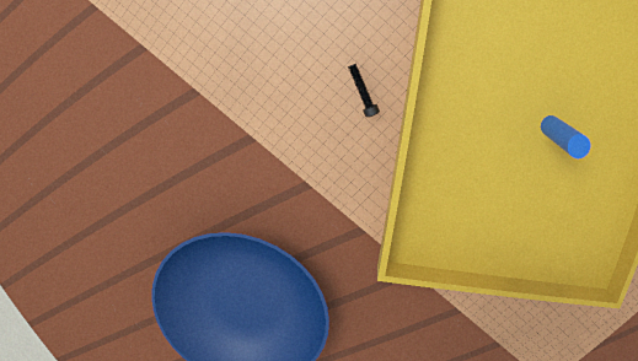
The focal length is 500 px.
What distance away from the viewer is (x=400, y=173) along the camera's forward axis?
37.9 cm

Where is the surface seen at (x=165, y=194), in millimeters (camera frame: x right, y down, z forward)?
(-141, 11, 442)

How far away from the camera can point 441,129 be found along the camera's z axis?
39.0 centimetres

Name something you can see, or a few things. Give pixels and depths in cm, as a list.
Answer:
- bolt [363,92]: 38.2 cm
- bowl [240,308]: 46.8 cm
- tray [523,65]: 36.5 cm
- cylinder [566,136]: 32.3 cm

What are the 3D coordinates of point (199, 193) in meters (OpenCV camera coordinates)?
(-0.107, 0.011, 0.437)

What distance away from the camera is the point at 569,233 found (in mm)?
405

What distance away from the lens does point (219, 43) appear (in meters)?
0.391

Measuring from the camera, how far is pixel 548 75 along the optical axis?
0.364 metres

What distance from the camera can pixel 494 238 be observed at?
16.33 inches

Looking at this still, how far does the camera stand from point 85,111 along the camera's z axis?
0.424m

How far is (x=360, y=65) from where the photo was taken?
0.384 m
